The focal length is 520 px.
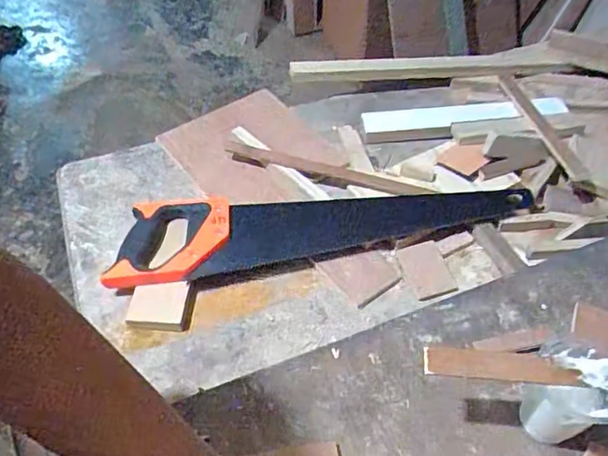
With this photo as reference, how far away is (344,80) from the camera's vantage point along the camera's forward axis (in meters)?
0.839

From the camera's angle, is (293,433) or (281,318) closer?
(293,433)

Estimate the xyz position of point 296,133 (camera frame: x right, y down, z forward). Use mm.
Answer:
(-12, -147, 815)

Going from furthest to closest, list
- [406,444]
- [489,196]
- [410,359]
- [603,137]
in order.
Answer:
[603,137], [489,196], [410,359], [406,444]

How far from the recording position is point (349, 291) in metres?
0.626

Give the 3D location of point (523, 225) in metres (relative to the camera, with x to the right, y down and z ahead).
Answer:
(0.281, -0.004, 0.669)

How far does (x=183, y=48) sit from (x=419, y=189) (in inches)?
85.94

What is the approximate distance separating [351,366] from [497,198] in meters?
0.324

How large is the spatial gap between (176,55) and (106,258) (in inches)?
83.72

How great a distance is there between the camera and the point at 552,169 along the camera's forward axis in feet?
2.351

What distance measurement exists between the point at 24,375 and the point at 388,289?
1.339ft

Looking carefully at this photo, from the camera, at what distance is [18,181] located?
7.250ft

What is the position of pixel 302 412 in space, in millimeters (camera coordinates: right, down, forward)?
(-1, 169, 480)

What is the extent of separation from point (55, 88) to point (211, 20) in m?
0.793

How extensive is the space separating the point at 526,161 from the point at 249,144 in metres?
0.392

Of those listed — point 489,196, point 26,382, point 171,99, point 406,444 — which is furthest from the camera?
point 171,99

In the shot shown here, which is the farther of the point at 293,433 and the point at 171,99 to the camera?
the point at 171,99

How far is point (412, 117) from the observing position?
0.797m

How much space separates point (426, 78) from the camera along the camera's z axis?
85.1cm

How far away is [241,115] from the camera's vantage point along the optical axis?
835 millimetres

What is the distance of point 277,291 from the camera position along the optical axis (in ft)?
2.073

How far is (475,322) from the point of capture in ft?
1.777

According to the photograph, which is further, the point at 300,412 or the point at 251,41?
the point at 251,41
